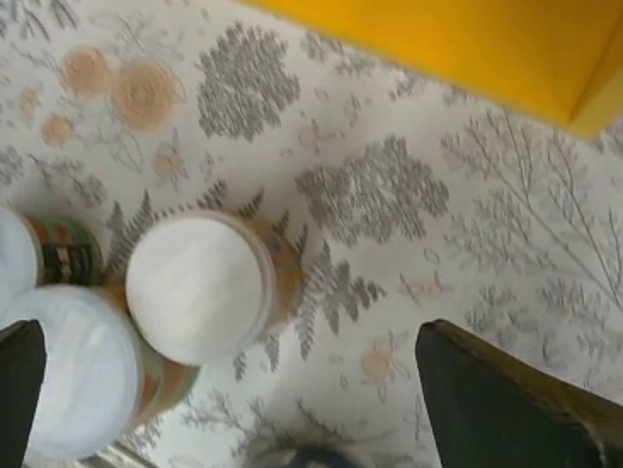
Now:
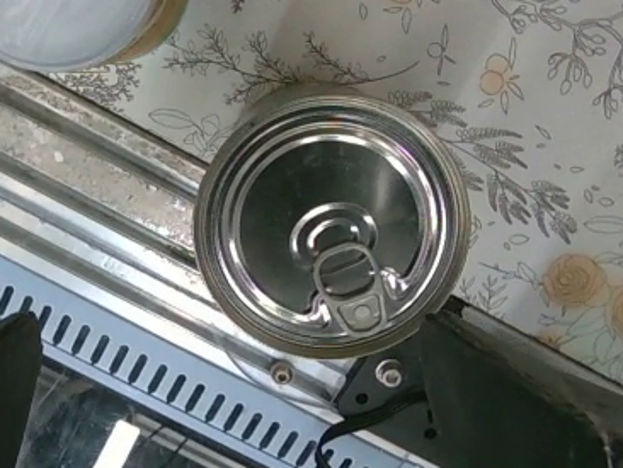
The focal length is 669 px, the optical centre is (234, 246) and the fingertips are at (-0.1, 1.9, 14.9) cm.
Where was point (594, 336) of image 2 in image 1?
out of view
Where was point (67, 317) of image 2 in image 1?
out of view
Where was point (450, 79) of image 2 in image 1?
[427, 444]
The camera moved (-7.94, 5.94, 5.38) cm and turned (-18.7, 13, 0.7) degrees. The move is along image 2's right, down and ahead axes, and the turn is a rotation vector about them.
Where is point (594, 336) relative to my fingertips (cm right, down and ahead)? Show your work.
In image 1: out of view, so can't triangulate
Depth ≈ 32.6 cm
Right of the camera ≈ 17.8 cm
Down from the camera ≈ 4.4 cm
Offset = (right, down, depth) - fingertips = (17.8, 4.4, 32.6) - (-0.1, 1.9, 14.9) = (17.9, 2.5, 17.7) cm
Would the fingertips close on that exact spot? no
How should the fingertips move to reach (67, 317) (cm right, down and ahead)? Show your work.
In image 1: out of view, so can't triangulate
Depth ≈ 34.3 cm
Right of the camera = (x - centre x) * depth / focal length = (67 - 234) * 34.3 / 669 = -8.6 cm
Down from the camera = (y - centre y) * depth / focal length = (317 - 246) * 34.3 / 669 = 3.6 cm
Offset = (right, down, depth) - fingertips = (-8.6, 3.6, 34.3) - (-0.1, 1.9, 14.9) = (-8.5, 1.7, 19.4) cm
Would the fingertips close on that exact spot? no
